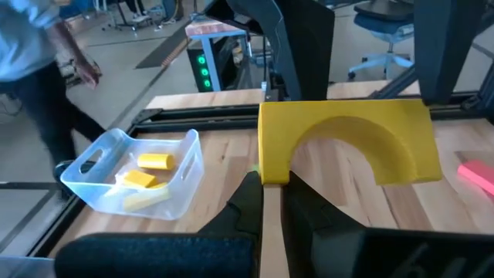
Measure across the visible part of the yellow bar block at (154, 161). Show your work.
Real size ≈ 7.2 cm
Opposite edges: (137, 161), (174, 161)
Apparent size = 174 - 137 = 37 px
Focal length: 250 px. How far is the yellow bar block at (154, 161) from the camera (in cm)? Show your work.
Depth = focal length · real size / apparent size = 250 · 7.2 / 37 = 48.6 cm
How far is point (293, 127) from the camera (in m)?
0.090
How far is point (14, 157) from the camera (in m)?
2.240
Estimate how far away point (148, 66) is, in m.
3.510
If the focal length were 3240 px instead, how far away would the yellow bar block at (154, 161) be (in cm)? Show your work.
Depth = focal length · real size / apparent size = 3240 · 7.2 / 37 = 630.5 cm
